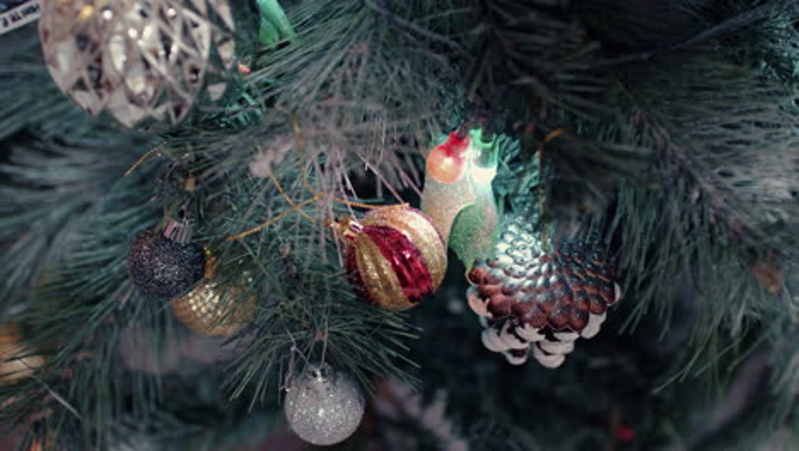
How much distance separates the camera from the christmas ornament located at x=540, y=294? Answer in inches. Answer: Estimated at 18.6in.
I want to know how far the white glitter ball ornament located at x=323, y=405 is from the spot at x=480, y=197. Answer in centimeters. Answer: I get 13.3cm.
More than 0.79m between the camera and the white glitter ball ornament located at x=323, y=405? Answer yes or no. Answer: no
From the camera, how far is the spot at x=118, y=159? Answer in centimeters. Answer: Somewhere near 62.2cm.
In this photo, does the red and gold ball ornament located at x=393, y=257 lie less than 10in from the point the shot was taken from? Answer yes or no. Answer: no
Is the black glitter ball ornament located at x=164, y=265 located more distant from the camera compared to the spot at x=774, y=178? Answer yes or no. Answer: yes
